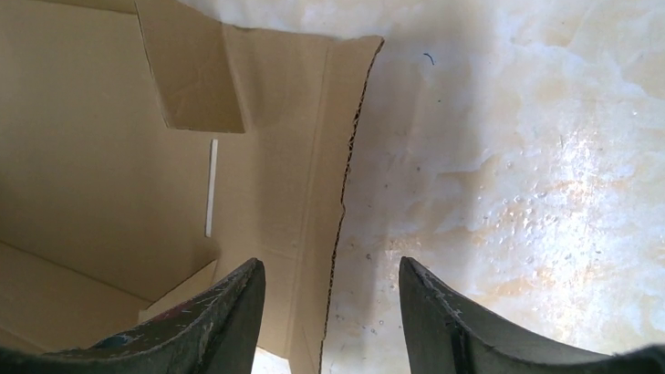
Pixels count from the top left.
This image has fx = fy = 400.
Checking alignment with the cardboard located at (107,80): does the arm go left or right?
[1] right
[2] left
[2] left
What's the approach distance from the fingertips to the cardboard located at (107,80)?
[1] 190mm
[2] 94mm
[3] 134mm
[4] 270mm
[3] 134mm
